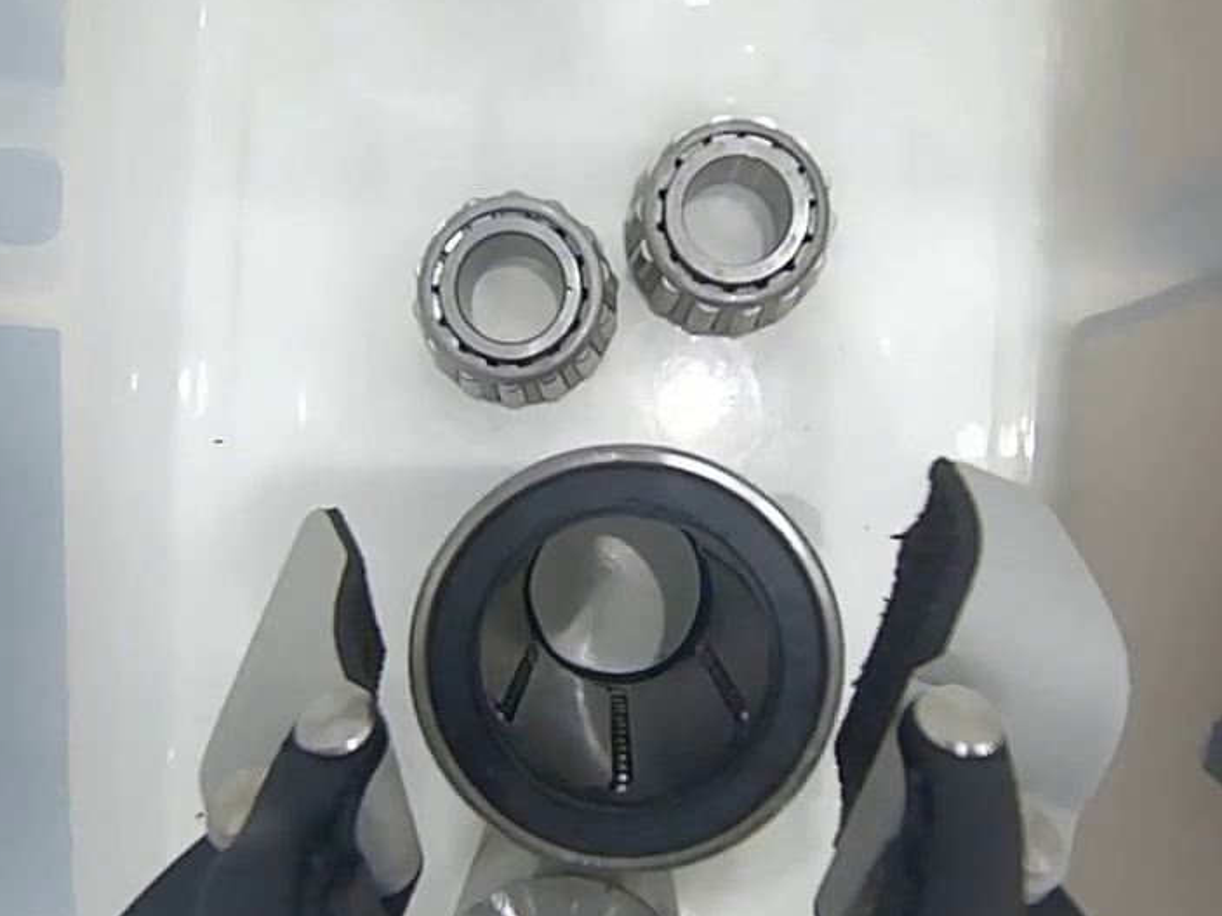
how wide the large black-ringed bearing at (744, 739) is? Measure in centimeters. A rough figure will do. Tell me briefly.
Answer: Side to side, the width of the large black-ringed bearing at (744, 739) is about 5 centimeters.
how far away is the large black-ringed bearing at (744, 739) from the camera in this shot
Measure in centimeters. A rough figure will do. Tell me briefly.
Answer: The z-distance from the camera to the large black-ringed bearing at (744, 739) is 10 centimeters.
